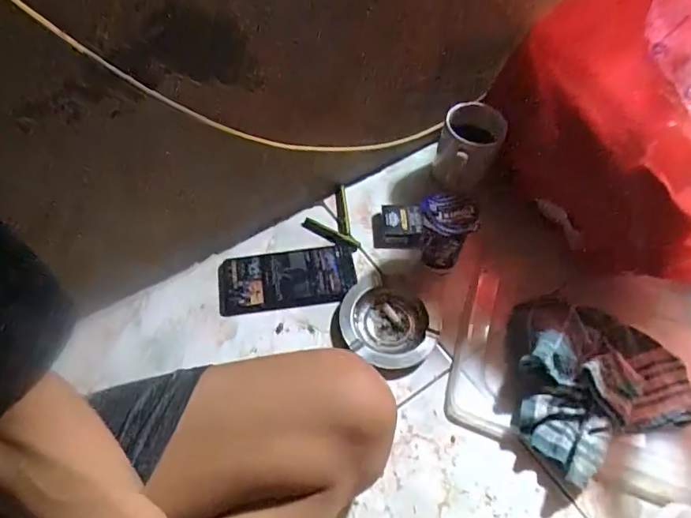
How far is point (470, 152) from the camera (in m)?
0.620
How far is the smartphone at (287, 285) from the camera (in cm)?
59.6
